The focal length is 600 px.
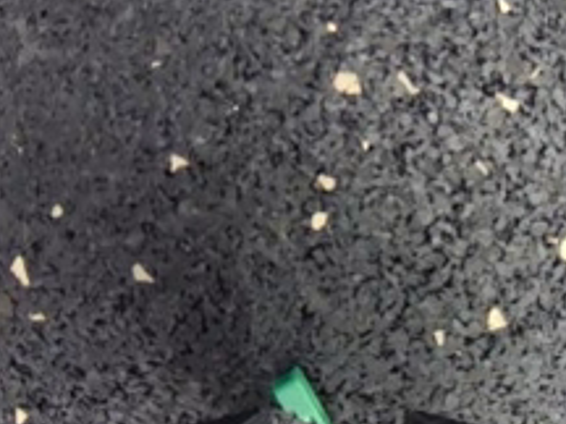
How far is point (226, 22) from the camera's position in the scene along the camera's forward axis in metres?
0.12

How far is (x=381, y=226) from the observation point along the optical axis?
11.5cm

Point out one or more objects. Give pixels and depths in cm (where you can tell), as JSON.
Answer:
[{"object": "black mat", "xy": [396, 113], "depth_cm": 11.5}, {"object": "green cable tie", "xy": [294, 393]}]

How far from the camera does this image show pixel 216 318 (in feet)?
0.38

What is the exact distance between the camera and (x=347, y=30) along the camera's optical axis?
11.5cm

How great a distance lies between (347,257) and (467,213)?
0.085 ft

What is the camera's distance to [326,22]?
0.12m

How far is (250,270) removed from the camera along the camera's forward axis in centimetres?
11.6

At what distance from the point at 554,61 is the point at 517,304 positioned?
5.3 centimetres

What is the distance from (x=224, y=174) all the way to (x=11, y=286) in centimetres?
5.1

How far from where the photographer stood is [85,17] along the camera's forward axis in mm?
115

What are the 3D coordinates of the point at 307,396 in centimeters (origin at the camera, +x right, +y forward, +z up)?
(0.5, 11.3, -3.6)

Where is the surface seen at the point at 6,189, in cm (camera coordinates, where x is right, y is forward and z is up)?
(-5.8, 11.5, 0.6)

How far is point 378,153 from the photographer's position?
0.12 m

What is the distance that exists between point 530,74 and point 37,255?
108 millimetres
